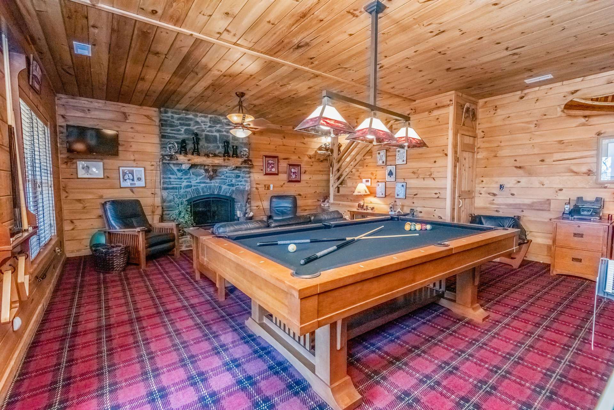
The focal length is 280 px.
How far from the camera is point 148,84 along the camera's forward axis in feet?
12.8

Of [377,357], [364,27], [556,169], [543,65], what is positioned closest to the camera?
[377,357]

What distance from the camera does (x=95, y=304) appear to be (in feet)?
9.46

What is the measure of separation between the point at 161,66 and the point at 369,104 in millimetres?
2507

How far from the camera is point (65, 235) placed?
454 centimetres

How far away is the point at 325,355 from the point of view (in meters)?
1.60

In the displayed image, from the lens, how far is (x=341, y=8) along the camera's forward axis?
2.22m

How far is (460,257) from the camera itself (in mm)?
2020

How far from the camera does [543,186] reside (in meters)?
4.12

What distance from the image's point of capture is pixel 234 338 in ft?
7.41

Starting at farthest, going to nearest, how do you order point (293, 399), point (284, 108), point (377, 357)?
point (284, 108) → point (377, 357) → point (293, 399)

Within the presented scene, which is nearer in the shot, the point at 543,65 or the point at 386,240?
the point at 386,240

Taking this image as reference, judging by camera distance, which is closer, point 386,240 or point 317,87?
point 386,240

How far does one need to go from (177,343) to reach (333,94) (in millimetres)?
2344

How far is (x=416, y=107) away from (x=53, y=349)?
548 cm

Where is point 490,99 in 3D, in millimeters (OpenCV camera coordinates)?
(2997, -1725, 4586)

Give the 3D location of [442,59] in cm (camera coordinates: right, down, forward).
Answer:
(151, -163, 313)

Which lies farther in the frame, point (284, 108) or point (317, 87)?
point (284, 108)

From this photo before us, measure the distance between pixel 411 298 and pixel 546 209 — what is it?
10.00 ft

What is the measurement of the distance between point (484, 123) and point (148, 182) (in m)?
6.00

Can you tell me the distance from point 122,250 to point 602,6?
5.56 meters

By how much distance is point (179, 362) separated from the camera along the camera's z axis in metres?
1.95

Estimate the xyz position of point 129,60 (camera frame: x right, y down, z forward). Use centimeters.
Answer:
(-197, -161, 312)
